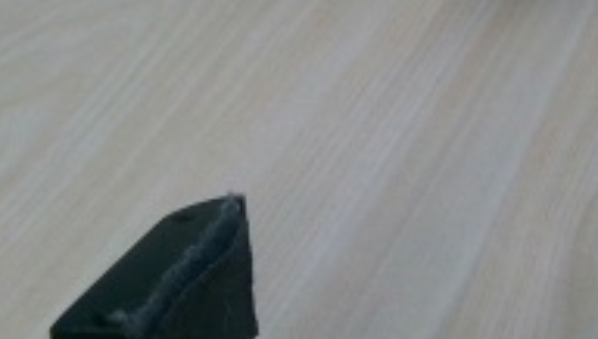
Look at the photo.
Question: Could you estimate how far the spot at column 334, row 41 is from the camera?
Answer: ~20.7 centimetres

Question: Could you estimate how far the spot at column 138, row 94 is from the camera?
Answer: ~20.3 centimetres

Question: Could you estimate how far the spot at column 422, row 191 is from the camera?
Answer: ~17.0 centimetres

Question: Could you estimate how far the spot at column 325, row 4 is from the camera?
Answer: ~21.8 centimetres

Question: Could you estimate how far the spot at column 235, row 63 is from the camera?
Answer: ~20.6 centimetres

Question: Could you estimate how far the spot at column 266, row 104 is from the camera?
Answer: ~19.5 centimetres

